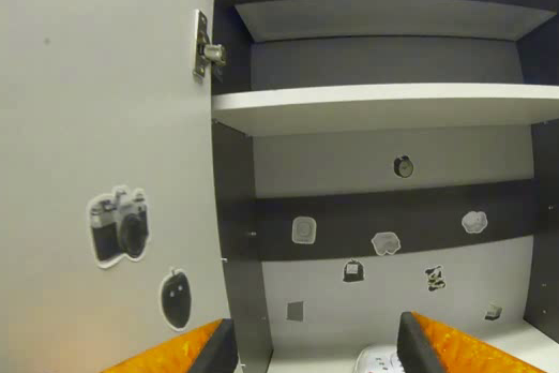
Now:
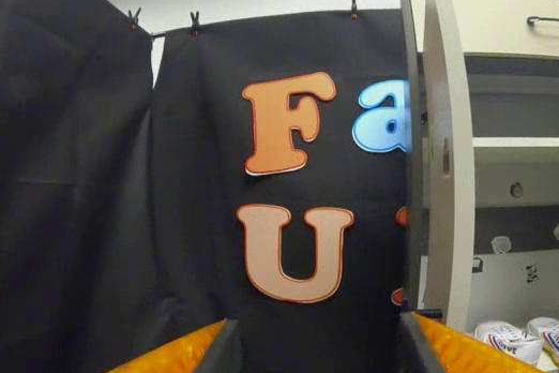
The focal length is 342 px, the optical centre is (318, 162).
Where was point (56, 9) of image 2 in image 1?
out of view
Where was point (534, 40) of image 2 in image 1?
out of view
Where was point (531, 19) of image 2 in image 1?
out of view
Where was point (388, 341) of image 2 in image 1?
hidden
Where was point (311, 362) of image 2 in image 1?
out of view
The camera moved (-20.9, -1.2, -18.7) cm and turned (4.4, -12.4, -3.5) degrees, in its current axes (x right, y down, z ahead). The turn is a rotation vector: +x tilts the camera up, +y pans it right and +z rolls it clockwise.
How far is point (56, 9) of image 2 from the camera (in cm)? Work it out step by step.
Same point in image 1: out of view, so can't triangulate
Depth ≈ 59.5 cm
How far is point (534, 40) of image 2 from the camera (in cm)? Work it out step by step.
Same point in image 1: out of view, so can't triangulate
Depth ≈ 46.8 cm
